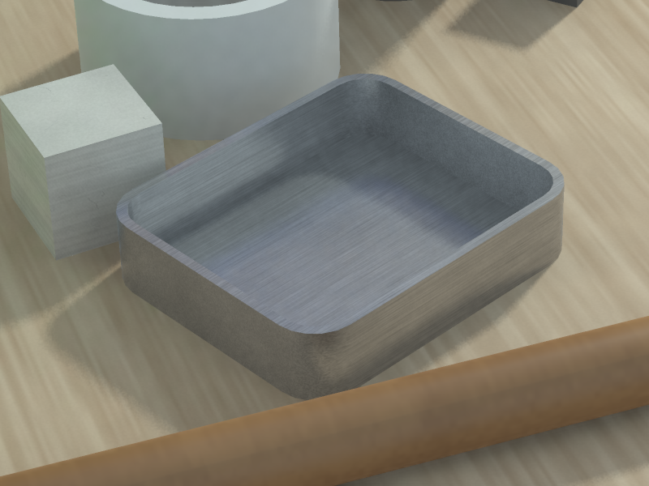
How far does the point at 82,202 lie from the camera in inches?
30.35

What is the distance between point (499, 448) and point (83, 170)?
163mm

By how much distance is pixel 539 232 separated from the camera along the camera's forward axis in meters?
0.757

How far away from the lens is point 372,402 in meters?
0.679

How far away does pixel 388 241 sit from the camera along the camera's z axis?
777mm

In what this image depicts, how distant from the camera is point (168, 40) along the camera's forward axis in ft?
2.653

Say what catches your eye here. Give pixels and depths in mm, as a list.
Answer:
- tray (340, 233): 781 mm

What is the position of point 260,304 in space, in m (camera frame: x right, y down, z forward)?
(-0.019, 0.018, 0.716)

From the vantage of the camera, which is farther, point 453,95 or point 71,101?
point 453,95

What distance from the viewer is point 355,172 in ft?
2.650

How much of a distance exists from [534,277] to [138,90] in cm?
15.5

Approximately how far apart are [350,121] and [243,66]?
40 mm

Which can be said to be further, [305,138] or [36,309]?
[305,138]

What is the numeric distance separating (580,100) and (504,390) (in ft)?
0.612

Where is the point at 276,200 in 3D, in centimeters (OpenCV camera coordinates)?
(-1.6, -1.4, 79.6)

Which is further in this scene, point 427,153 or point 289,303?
point 427,153

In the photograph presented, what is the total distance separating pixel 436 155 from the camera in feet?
2.648

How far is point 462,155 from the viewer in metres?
0.797
